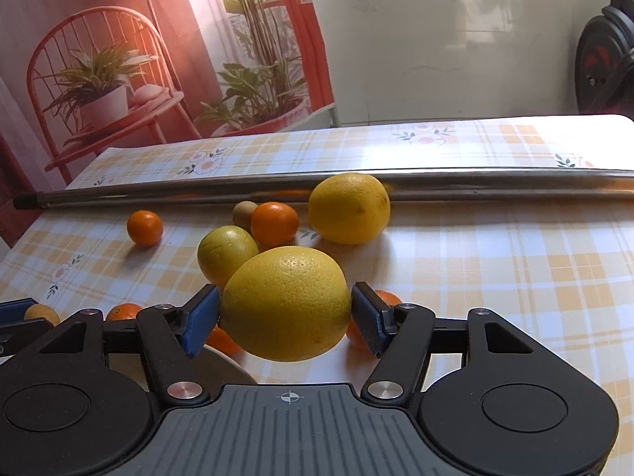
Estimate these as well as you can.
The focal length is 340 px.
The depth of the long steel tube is 24.2 cm.
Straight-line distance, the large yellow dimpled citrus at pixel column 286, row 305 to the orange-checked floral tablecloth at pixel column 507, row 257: 17.9 cm.
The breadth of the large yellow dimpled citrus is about 5.2 cm.
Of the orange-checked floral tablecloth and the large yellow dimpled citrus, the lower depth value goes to the large yellow dimpled citrus.
